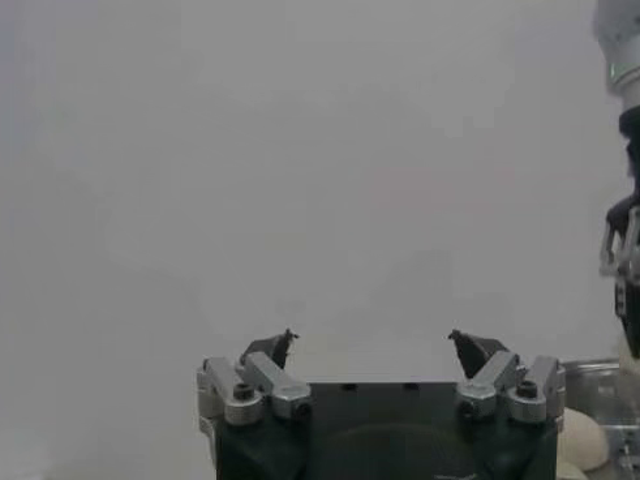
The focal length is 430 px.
(1) How far from the camera would you say the point at x=361, y=91 is, in mm?
Solution: 670
(2) Please report the distance between the lens and the point at x=482, y=316. Give it in mm.
Solution: 642
(3) How far does the camera sit from the point at x=347, y=45, in mm?
Solution: 668
(4) The point at x=572, y=371 vs the point at x=8, y=191: is the first one farther from the camera?
Solution: no
(5) camera to the point at x=506, y=191 distance pls
Give it in mm.
Solution: 646
(6) Where along the depth axis is the point at x=232, y=249, counting from the camera, in mm?
Solution: 690
(7) Between the point at x=361, y=91 and the point at x=232, y=249, what's the distance, in mm?
Solution: 320
(8) How far would I have to move to get from the point at x=506, y=191 to the point at x=572, y=371 in a straight line, in mm?
Solution: 295
